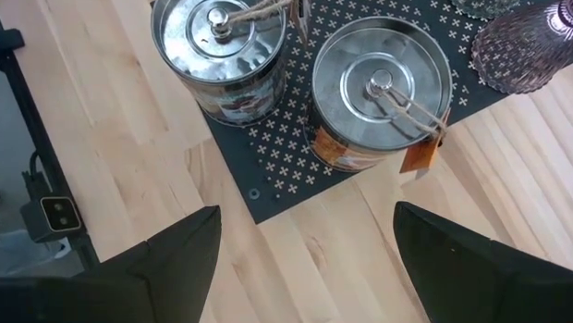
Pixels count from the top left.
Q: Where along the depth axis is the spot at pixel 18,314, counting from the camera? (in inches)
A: Maybe 1.4 in.
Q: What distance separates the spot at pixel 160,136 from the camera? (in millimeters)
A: I'd say 390 mm.
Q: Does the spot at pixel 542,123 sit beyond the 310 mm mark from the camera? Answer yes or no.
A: yes
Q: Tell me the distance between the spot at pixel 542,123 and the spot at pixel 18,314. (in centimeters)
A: Just about 51.6 cm.
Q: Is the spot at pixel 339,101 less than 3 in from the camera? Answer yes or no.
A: no
